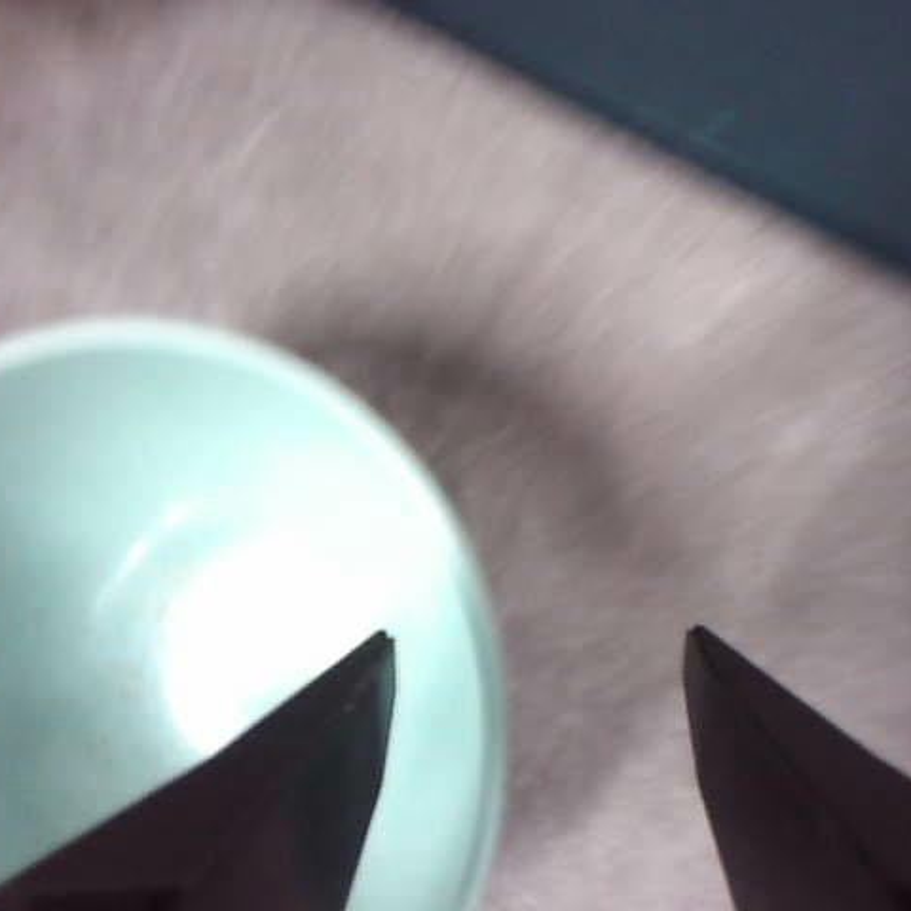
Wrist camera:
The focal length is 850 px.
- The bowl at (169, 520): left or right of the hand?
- Left
